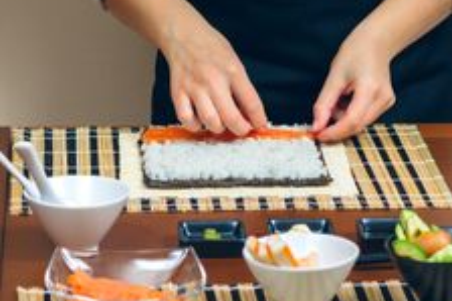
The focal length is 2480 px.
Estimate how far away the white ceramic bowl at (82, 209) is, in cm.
240.1
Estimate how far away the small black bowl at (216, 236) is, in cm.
243.2
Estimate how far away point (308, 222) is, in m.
2.468
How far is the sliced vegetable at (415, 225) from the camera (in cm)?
234.1
